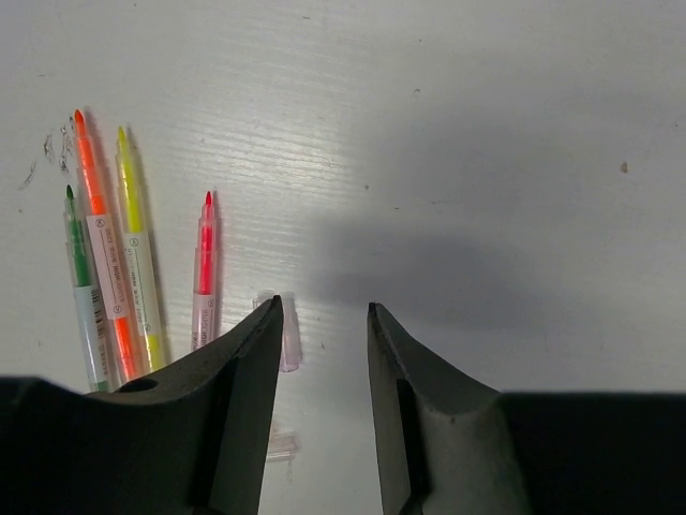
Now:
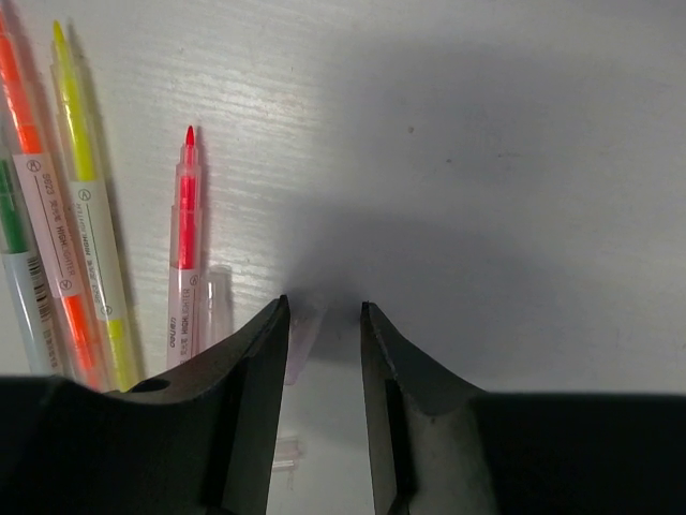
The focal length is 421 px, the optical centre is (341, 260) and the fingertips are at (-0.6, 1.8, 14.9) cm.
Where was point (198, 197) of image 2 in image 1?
[214, 242]
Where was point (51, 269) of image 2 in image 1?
[108, 298]
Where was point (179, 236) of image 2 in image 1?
[200, 270]
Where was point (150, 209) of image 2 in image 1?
[180, 252]
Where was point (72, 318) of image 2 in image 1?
[120, 335]
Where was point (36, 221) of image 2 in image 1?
[99, 263]
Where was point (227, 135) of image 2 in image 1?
[235, 197]
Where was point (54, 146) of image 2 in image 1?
[114, 209]
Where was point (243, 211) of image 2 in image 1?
[247, 251]
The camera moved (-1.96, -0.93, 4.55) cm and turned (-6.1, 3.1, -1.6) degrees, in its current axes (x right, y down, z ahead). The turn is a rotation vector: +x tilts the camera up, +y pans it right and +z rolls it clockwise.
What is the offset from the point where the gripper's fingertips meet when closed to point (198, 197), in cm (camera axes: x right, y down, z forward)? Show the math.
Same point in image 1: (214, 242)
Lens distortion: small
With the camera's turn undone = (214, 242) rotated by (6.1, -3.1, 1.6) degrees = (188, 192)
Parallax in x = 188 - 198 = -10 px
Pixels from centre = 188 - 341 = -153 px
Depth = (focal length * move right - pixels from centre * move ahead) / parallax = (421 * (-1.96) - (-153) * 4.55) / (-10) = (-825.16 - (-696.15)) / (-10) = -129.01 / (-10) = 12.9 cm
Right of the camera = (x - centre x) * depth / focal length = (198 - 341) * 12.9 / 421 = -4.4 cm
Down from the camera = (y - centre y) * depth / focal length = (197 - 260) * 12.9 / 421 = -1.9 cm
Offset = (right, down, depth) - fingertips = (-4.4, -1.9, 12.9) - (-0.6, 1.8, 14.9) = (-3.8, -3.7, -2.0) cm
Would closing now pinch that exact spot? no
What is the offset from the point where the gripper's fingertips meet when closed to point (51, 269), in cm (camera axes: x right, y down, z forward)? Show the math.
Same point in image 1: (108, 298)
Lens distortion: small
With the camera's turn undone = (108, 298) rotated by (6.1, -3.1, 1.6) degrees = (78, 247)
Parallax in x = 78 - 51 = 27 px
Pixels from centre = 78 - 341 = -263 px
Depth = (focal length * move right - pixels from centre * move ahead) / parallax = (421 * (-1.96) - (-263) * 4.55) / 27 = (-825.16 - (-1196.65)) / 27 = 371.49 / 27 = 13.8 cm
Right of the camera = (x - centre x) * depth / focal length = (51 - 341) * 13.8 / 421 = -9.5 cm
Down from the camera = (y - centre y) * depth / focal length = (269 - 260) * 13.8 / 421 = 0.3 cm
Offset = (right, down, depth) - fingertips = (-9.5, 0.3, 13.8) - (-0.6, 1.8, 14.9) = (-8.9, -1.5, -1.1) cm
Would closing now pinch that exact spot? no
